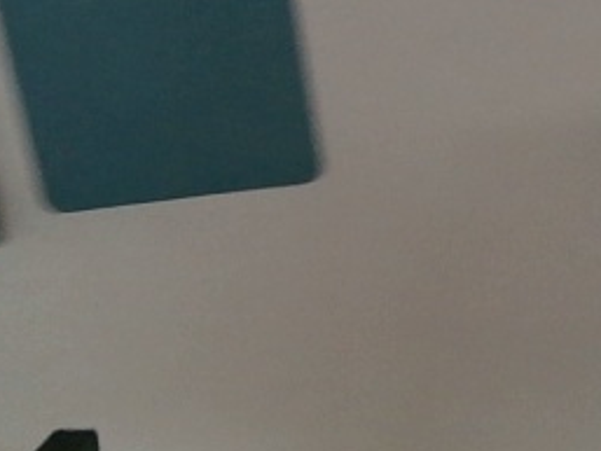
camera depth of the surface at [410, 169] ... 503 mm
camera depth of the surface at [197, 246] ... 537 mm
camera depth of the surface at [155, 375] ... 570 mm
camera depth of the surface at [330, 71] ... 491 mm
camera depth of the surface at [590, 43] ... 465 mm
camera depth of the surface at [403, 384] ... 550 mm
